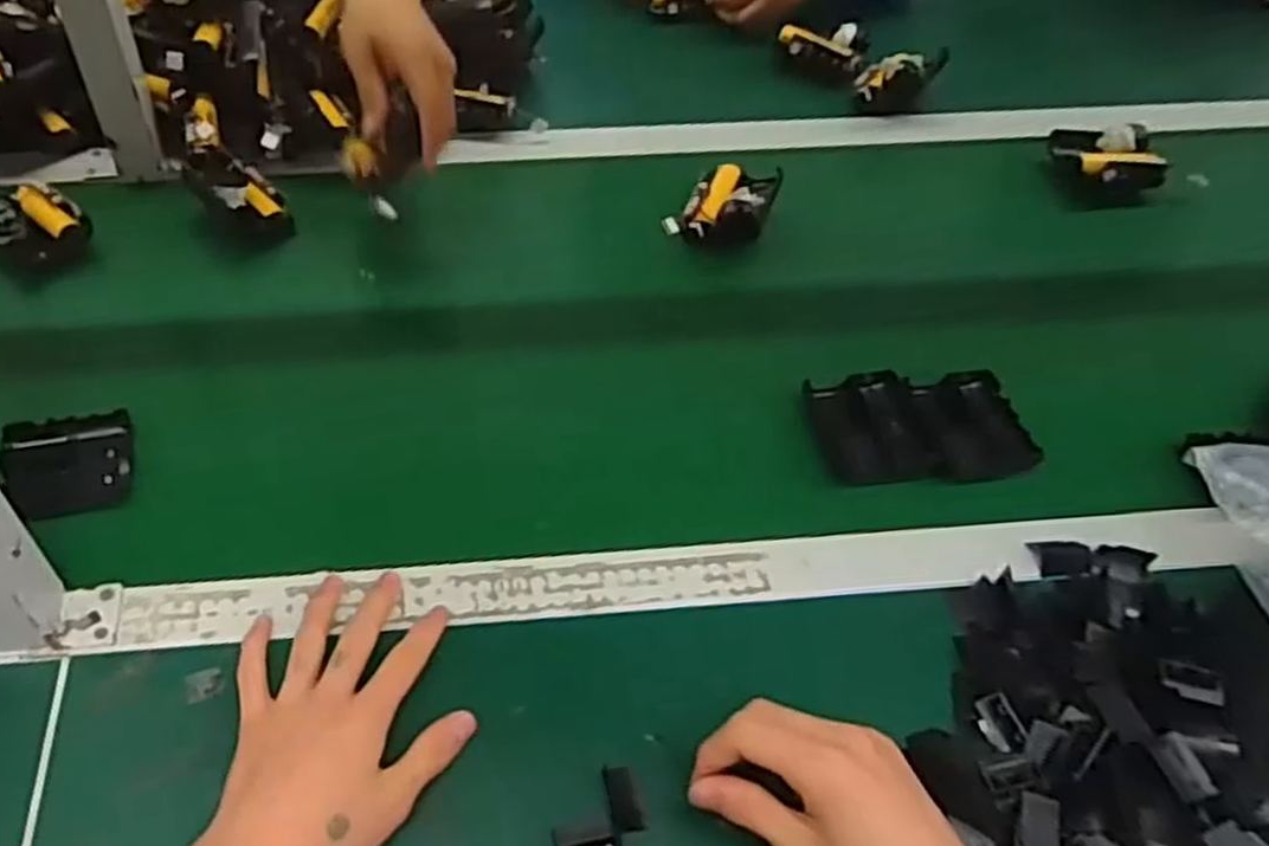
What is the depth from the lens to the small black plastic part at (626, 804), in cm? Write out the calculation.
Edges: (618, 766), (630, 834)
Actual span across the line of sight ≈ 3.6 cm
Span in the image = √((630 - 618)² + (834 - 766)²) = 69 px
Focal length ≈ 950 px
Distance = focal length × actual span / span in the image = 950 × 3.6 / 69 = 49.6 cm
